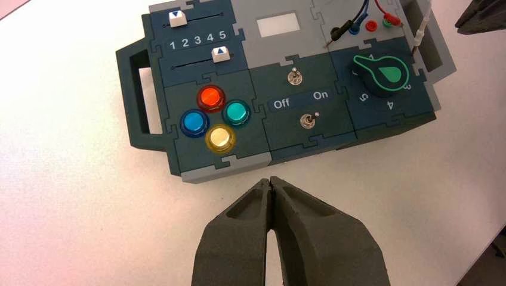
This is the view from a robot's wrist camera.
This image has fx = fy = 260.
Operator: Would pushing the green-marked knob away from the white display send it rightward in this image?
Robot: yes
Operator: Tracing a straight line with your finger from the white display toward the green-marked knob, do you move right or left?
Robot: right
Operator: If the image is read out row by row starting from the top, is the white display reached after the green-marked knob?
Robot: no
